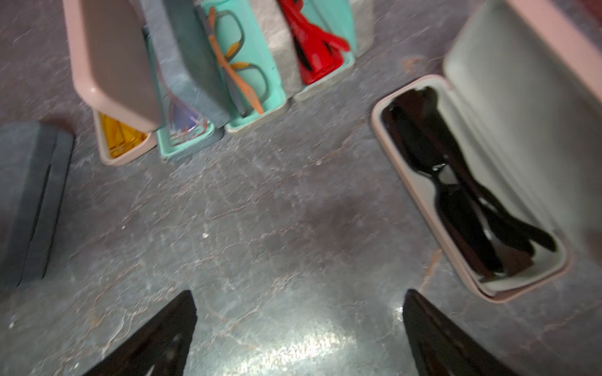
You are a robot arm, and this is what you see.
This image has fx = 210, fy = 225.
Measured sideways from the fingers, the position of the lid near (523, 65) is 14 cm to the right.
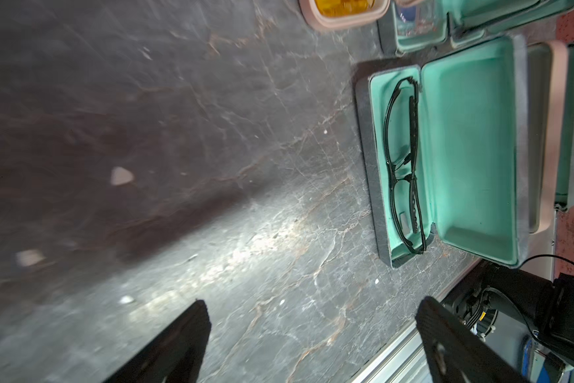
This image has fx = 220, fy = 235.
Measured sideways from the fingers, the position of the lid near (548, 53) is 19 cm to the right.
